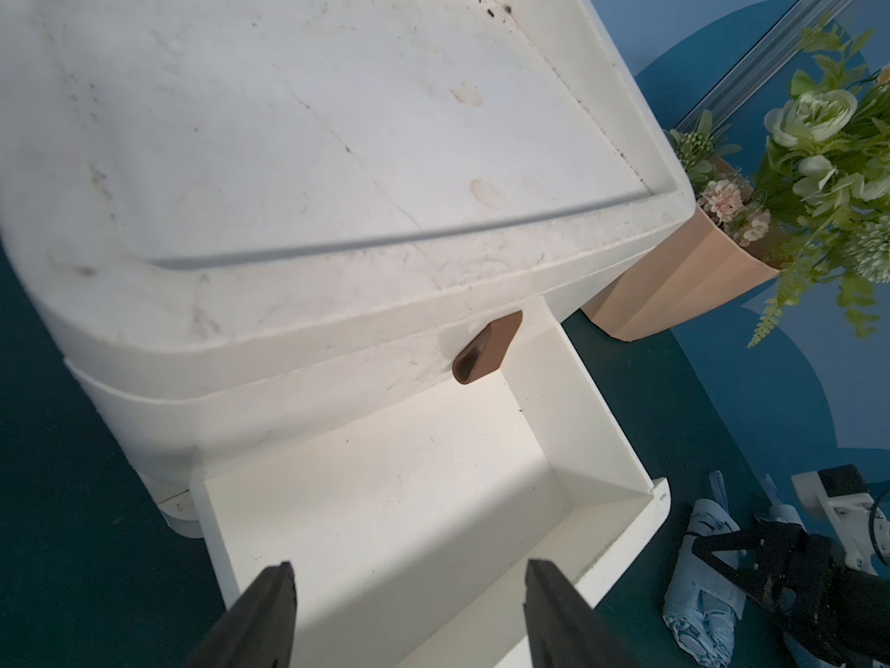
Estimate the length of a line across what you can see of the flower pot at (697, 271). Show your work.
True size ≈ 16.5 cm
Edge pixels: (621, 339), (735, 243)
Size in the image = √((735 - 621)² + (339 - 243)²) = 149 px
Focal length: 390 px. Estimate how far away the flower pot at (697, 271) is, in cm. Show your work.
Distance = focal length × true size / size in the image = 390 × 16.5 / 149 = 43.2 cm
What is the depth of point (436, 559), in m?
0.24
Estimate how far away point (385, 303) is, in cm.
9.5
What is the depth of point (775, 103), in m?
0.54
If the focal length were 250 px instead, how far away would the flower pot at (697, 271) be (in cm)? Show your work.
Distance = focal length × true size / size in the image = 250 × 16.5 / 149 = 27.7 cm
